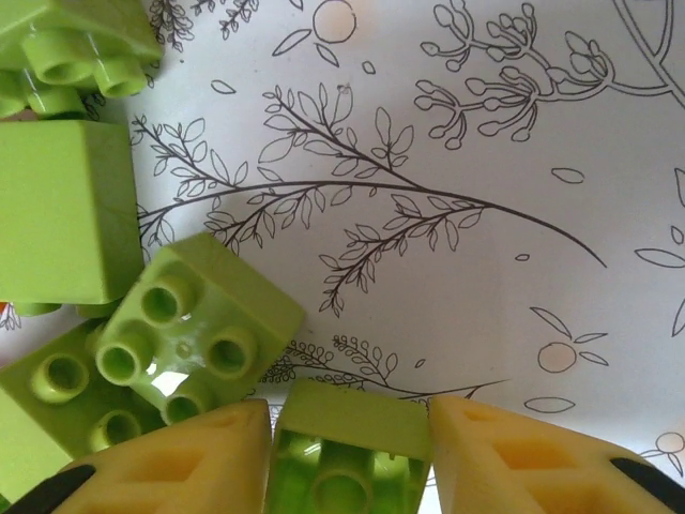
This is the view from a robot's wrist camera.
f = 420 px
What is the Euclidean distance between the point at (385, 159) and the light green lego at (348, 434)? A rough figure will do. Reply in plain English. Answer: I get 6 centimeters.
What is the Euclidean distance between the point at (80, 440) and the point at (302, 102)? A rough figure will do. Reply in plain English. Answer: I get 8 centimeters.
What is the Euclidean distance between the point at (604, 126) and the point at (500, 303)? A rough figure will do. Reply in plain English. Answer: I get 4 centimeters.
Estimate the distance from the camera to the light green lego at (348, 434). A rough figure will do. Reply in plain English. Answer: 8 centimeters.
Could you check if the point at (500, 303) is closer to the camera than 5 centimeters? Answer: no
